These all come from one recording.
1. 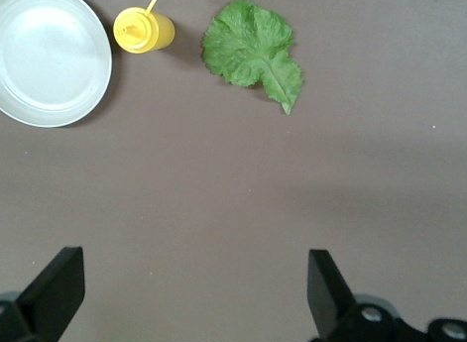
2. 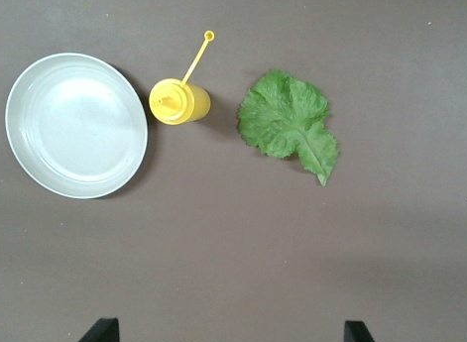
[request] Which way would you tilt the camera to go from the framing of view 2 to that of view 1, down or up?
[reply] Down
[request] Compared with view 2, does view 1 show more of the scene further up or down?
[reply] Down
